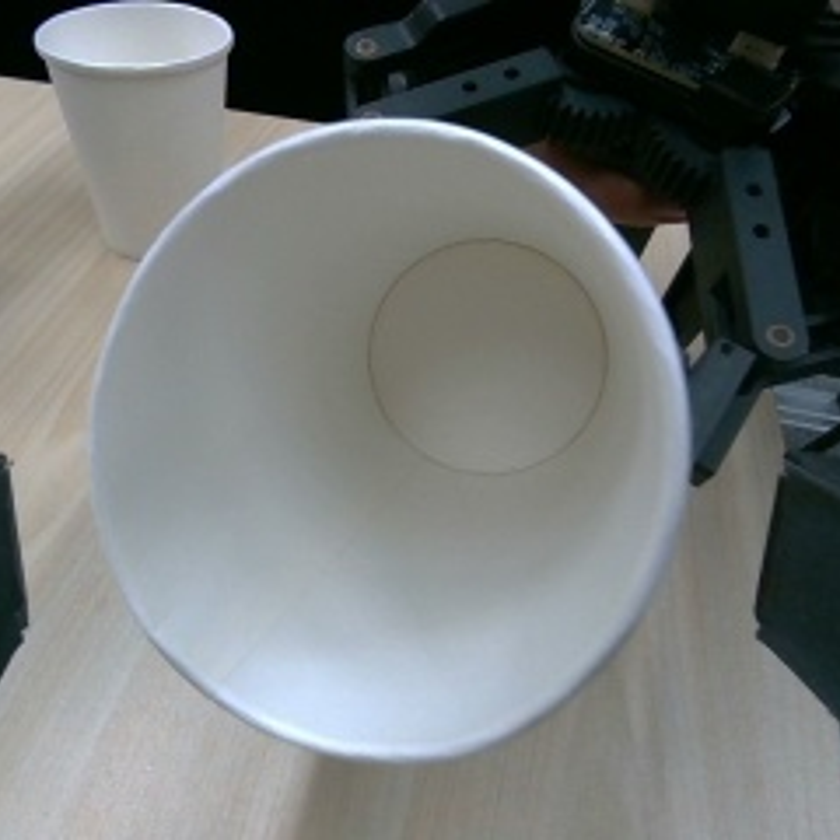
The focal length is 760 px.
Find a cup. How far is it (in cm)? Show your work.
Location: (155, 148)
Edges: (74, 144), (223, 92)
Size in the image = √((223 - 74)² + (144 - 92)²) = 158 px
Actual size ≈ 6.4 cm
Depth = focal length × actual size / size in the image = 760 × 6.4 / 158 = 30.8 cm
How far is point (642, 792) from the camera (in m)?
0.192
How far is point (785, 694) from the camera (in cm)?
21.2
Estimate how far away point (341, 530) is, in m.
0.153
